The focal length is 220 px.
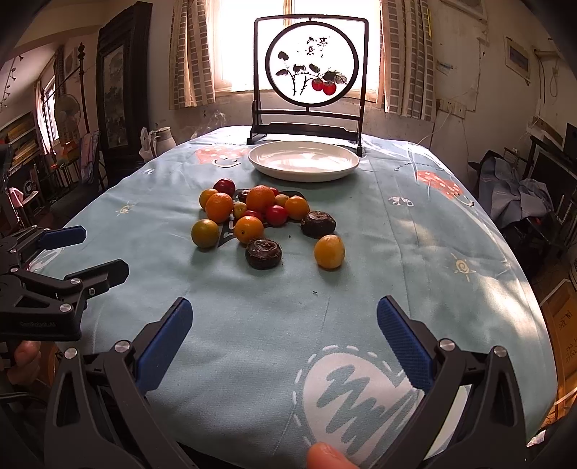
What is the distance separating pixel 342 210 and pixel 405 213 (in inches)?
4.46

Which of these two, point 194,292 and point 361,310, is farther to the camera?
point 194,292

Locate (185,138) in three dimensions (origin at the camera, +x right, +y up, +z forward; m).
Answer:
(-0.738, 0.713, 1.401)

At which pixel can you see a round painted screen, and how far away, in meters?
[310, 69], 0.537 meters

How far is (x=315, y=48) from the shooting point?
1.599ft

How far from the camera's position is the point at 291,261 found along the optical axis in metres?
0.27

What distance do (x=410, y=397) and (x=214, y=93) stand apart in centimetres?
154.0

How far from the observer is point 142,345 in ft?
0.21

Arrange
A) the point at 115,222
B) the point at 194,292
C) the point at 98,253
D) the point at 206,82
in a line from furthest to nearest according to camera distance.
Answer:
the point at 206,82
the point at 115,222
the point at 98,253
the point at 194,292

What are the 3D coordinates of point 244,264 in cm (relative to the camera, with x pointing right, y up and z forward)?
(-4.9, -3.5, 26.1)

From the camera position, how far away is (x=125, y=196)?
0.41m

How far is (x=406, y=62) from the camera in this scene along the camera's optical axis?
2.358ft

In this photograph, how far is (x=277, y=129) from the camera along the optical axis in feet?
2.23

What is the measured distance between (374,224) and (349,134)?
448 millimetres

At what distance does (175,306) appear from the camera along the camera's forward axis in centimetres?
9.5

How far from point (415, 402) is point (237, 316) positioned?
0.587 feet

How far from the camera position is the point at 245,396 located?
0.433 ft

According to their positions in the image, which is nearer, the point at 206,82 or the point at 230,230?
the point at 230,230

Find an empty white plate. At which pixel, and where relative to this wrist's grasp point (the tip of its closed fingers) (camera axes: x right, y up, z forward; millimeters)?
(303, 160), offset (44, 226, 406)
